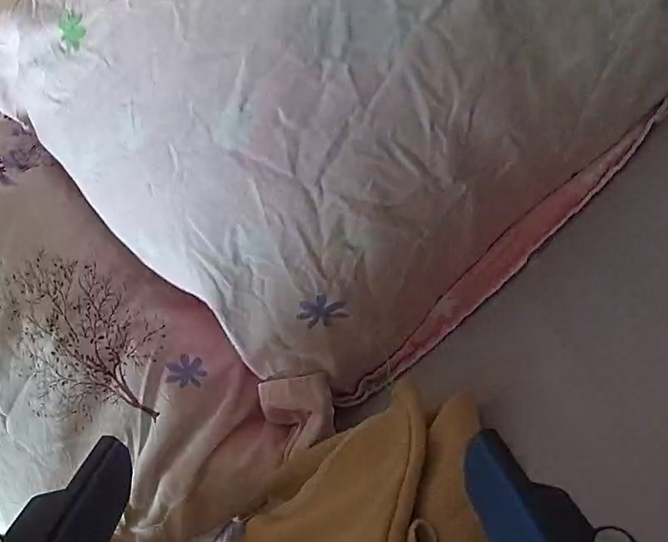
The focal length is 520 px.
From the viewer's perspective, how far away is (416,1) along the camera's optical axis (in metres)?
0.189

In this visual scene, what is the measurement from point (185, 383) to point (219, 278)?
0.108m

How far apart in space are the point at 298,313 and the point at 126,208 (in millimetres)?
116

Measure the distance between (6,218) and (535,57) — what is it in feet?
1.164

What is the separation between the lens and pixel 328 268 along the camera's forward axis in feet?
0.851

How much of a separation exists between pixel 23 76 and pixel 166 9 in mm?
140

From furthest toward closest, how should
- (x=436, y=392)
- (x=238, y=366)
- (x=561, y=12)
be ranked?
(x=238, y=366), (x=436, y=392), (x=561, y=12)

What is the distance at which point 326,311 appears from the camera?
0.277 metres

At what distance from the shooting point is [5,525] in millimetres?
370

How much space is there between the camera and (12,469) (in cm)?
34.9

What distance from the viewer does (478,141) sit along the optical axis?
223 mm

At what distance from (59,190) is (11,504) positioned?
0.282m

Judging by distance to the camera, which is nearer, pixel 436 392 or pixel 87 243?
pixel 436 392

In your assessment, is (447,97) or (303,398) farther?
(303,398)

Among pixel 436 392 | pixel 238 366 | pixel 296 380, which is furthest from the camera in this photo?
pixel 238 366

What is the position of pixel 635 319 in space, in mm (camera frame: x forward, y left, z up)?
(186, -124, -18)

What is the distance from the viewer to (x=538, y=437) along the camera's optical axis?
19.4 centimetres

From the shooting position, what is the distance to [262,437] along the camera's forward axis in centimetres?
34.7

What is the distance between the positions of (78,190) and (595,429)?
0.356 m

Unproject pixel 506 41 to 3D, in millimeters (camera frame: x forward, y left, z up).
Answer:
(196, -74, 98)

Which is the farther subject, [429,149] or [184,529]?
[184,529]

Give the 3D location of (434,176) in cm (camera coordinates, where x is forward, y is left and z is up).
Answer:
(23.2, -4.6, 4.4)

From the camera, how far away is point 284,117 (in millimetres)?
219
